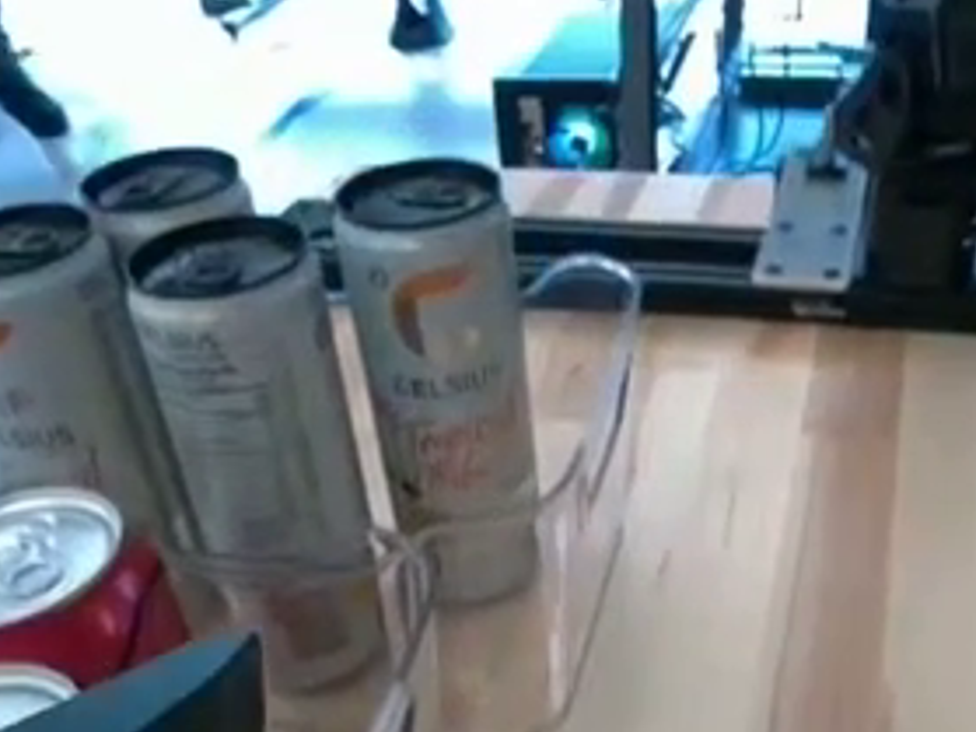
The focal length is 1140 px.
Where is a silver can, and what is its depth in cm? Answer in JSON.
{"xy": [421, 225], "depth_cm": 35.1}
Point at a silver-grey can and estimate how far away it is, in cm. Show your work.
Position in the image: (155, 190)
Edge pixels: (94, 218), (239, 164)
Span in the image = √((239 − 94)² + (218 − 164)²) = 155 px
Physical span ≈ 5.4 cm
Depth = focal length × physical span / span in the image = 1140 × 5.4 / 155 = 39.7 cm
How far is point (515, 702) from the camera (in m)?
0.41
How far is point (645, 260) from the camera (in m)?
0.66
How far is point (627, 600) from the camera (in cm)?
44.5
